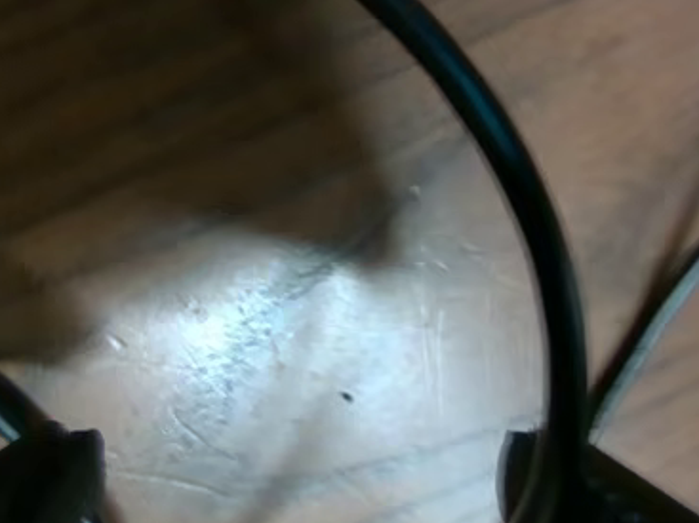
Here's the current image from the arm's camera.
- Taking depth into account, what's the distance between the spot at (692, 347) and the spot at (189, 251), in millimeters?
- About 121 millimeters.
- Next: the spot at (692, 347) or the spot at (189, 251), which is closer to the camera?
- The spot at (189, 251), by the look of it.
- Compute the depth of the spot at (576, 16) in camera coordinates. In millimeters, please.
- Maybe 109 millimeters.
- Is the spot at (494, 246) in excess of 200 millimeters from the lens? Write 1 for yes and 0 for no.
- 0
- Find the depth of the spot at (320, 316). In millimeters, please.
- It's roughly 120 millimeters from the lens.
